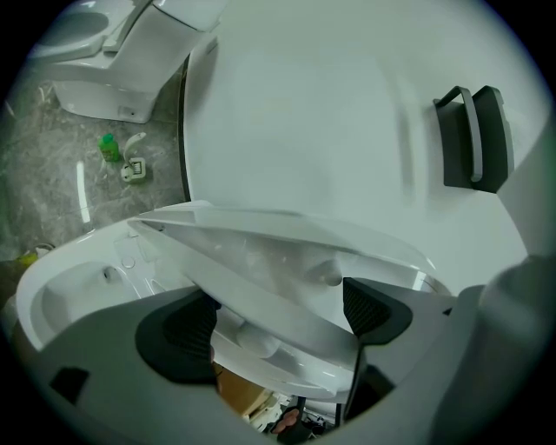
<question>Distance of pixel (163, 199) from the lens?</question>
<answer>Somewhere near 55.2 cm.</answer>
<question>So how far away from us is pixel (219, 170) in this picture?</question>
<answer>Roughly 42.4 cm from the viewpoint.</answer>
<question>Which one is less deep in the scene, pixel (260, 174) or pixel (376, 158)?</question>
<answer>Pixel (376, 158), I think.</answer>
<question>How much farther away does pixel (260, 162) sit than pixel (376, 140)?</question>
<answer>14.3 cm more distance.</answer>
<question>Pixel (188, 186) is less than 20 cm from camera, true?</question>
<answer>No</answer>
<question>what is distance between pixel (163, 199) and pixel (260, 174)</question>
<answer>My estimate is 59.3 cm.</answer>
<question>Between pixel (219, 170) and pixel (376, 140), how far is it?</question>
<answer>Straight line: 45.8 cm.</answer>
